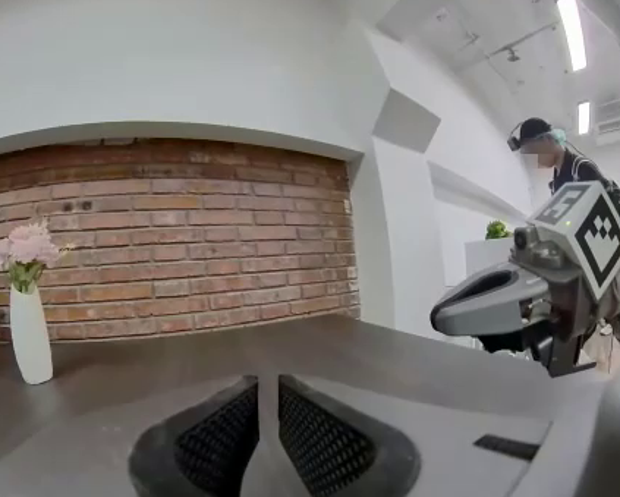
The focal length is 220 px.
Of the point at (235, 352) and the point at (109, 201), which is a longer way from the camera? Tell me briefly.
the point at (109, 201)
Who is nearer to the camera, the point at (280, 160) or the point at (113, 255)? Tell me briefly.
I'd say the point at (113, 255).
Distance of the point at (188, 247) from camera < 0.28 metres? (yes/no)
No
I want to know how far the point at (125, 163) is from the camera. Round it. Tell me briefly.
Close to 0.59 metres.
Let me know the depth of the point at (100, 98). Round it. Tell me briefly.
0.44 metres or so.
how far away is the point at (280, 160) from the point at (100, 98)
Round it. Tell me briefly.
Best guess: 0.71 metres.
